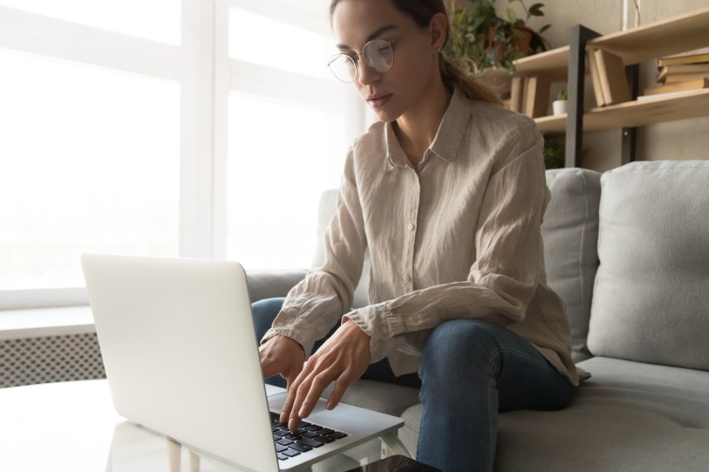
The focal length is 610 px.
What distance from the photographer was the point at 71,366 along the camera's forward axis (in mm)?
1729

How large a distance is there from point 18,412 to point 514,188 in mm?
859

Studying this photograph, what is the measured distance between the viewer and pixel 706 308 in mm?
1190

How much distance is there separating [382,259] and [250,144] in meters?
1.64

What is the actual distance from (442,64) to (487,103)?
13cm

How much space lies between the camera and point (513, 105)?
8.93 ft

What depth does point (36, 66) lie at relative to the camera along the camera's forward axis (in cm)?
207

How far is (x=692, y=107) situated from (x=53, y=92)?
7.42ft

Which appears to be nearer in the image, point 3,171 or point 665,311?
point 665,311

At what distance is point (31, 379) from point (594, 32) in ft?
7.55

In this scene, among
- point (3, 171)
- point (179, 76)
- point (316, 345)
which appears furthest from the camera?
point (179, 76)

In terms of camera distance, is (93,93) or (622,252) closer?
(622,252)

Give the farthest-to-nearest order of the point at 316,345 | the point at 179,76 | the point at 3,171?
the point at 179,76, the point at 3,171, the point at 316,345

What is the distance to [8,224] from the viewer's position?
6.60 feet

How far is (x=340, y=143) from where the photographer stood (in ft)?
9.60

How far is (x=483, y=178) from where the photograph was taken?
1.03 m

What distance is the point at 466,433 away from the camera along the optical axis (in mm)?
739

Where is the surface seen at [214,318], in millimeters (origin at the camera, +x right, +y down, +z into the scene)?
(-133, 78, 569)

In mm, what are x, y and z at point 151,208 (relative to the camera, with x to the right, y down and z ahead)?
(-791, -108, 2345)

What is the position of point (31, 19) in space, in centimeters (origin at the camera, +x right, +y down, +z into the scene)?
(-108, -72, 202)

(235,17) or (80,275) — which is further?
(235,17)

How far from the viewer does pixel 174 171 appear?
7.88ft

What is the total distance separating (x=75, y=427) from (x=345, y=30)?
765mm
